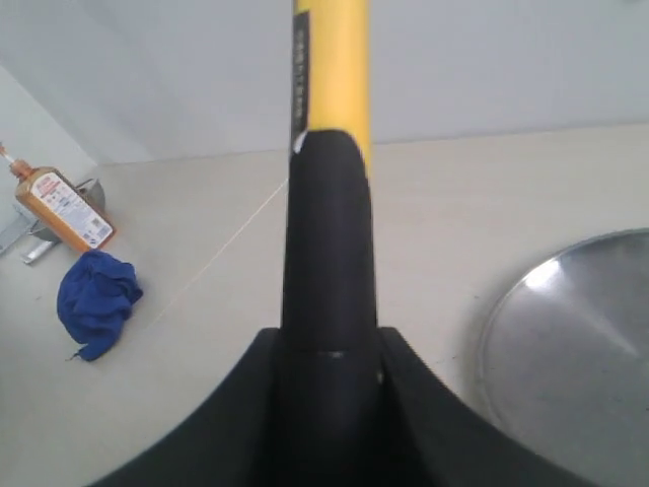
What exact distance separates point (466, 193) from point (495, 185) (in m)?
0.031

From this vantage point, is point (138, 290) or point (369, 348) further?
point (138, 290)

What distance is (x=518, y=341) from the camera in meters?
0.373

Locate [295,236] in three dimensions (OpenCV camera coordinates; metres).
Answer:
(-0.005, 0.003, 0.098)

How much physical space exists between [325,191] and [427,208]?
490mm

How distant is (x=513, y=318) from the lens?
38.8cm

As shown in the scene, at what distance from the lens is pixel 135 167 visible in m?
1.507

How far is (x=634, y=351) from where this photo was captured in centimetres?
33.0

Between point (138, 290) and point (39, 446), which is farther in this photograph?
point (138, 290)

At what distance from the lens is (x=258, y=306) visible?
23.90 inches

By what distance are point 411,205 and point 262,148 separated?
0.485 m

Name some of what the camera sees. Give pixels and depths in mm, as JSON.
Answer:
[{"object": "blue cloth", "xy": [96, 294], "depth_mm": 771}, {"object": "orange-labelled bottle", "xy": [62, 207], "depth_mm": 1077}, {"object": "black handle", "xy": [331, 253], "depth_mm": 95}]

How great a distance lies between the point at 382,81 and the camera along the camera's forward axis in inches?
26.38

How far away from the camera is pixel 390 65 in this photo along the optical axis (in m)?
0.641

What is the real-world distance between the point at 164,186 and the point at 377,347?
1181 mm

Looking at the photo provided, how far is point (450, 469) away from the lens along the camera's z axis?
63 millimetres

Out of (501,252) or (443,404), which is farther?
(501,252)

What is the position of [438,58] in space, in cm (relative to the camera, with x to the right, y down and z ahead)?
(13.6, -19.3, 59.0)
